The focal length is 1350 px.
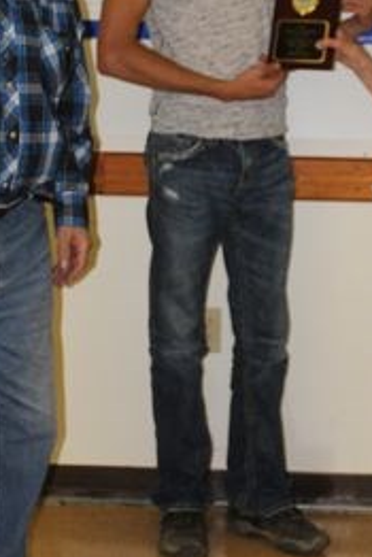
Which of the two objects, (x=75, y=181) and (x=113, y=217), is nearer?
(x=75, y=181)

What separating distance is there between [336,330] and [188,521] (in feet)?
2.08

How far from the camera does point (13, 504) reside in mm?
2652

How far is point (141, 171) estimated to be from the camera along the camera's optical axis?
336 centimetres

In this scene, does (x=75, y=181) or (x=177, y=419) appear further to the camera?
(x=177, y=419)

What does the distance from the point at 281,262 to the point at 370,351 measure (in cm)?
52

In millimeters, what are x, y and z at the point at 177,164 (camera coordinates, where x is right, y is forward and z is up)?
(-19, 2924, 247)

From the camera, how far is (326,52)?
2.87 m

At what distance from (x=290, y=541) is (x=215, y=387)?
511 mm

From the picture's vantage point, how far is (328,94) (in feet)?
10.9

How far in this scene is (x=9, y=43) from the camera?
2.38 metres

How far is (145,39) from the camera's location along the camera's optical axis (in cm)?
331

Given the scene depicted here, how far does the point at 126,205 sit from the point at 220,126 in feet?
1.91

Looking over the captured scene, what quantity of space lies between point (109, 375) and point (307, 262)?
1.93 feet

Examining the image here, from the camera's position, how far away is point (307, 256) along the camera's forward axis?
340cm

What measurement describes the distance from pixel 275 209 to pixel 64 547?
940 millimetres

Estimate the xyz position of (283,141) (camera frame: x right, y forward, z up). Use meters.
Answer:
(0.22, 3.04, 0.31)

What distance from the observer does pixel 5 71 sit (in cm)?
238

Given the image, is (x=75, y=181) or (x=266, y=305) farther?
(x=266, y=305)

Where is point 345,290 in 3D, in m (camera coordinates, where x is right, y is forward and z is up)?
(0.40, 3.41, -0.03)

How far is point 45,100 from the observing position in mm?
2439
